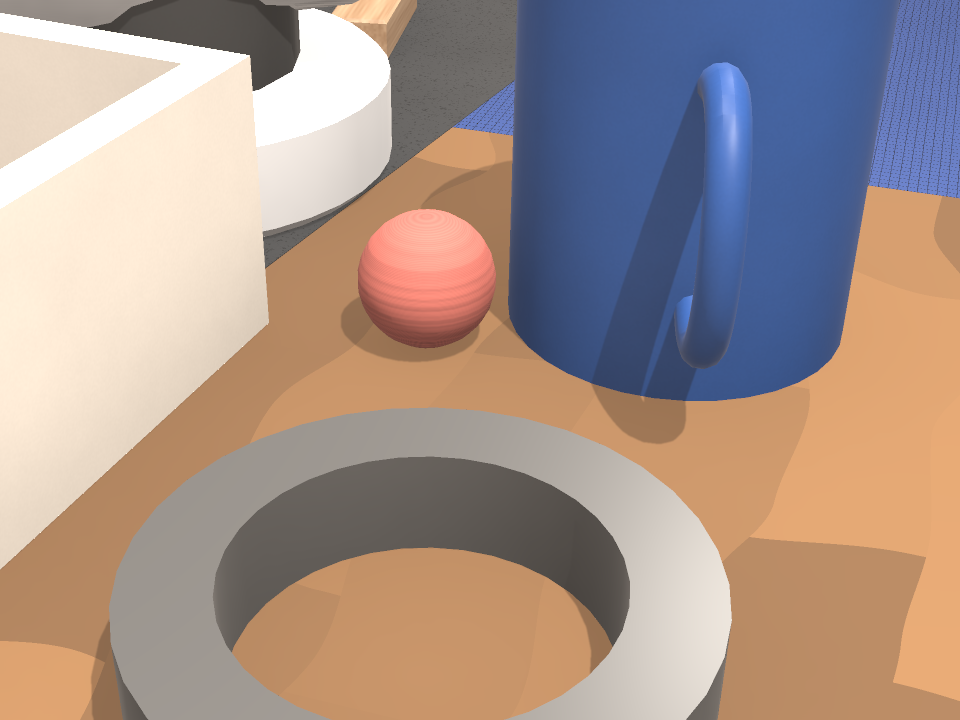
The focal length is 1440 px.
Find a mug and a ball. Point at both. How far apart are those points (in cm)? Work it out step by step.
Mug: at (645, 180), depth ≈ 33.0 cm
Ball: at (426, 278), depth ≈ 35.5 cm
Offset in the image plane ≈ 5.5 cm
Depth offset = 35.5 - 33.0 = 2.5 cm
Total distance = √(offset in the image plane² + depth offset²) = √(5.5² + 2.5²) = 6.0 cm
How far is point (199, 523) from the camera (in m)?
0.276
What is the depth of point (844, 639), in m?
0.286
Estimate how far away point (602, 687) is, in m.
0.240
